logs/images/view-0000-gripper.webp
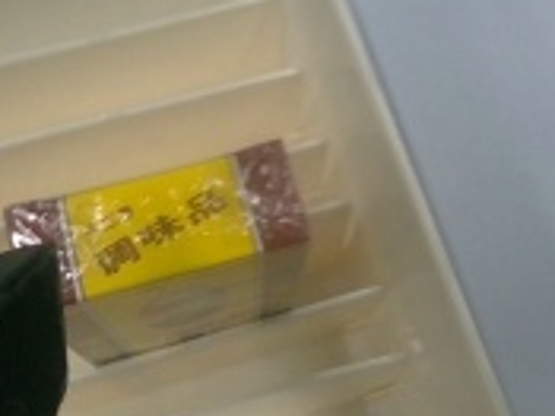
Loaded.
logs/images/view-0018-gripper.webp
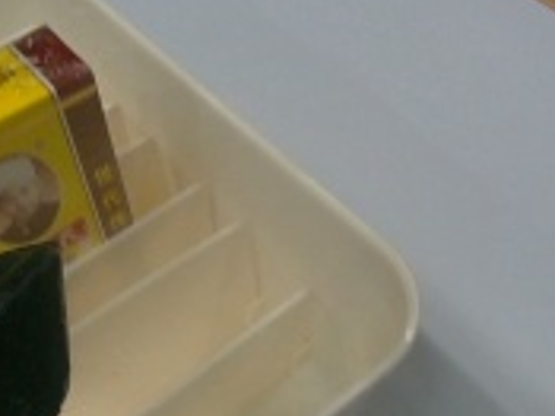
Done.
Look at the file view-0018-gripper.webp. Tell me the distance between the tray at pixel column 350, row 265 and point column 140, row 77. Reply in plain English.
roughly 9.8 cm
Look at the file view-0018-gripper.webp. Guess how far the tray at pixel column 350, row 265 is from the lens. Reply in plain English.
Looks like 19.1 cm.
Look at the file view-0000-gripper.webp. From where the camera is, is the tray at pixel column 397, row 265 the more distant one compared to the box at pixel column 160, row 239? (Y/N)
Y
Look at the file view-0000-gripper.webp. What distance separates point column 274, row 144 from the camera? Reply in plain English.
Depth: 14.5 cm.
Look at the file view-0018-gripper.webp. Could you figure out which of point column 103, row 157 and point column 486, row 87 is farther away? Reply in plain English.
Point column 486, row 87, it's more distant.
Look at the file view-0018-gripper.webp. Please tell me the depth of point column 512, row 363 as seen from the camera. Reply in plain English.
Around 26.0 cm.
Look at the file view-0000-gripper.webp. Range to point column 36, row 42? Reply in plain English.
It's 25.0 cm away.
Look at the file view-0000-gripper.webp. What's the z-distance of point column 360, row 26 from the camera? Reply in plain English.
Roughly 30.9 cm.
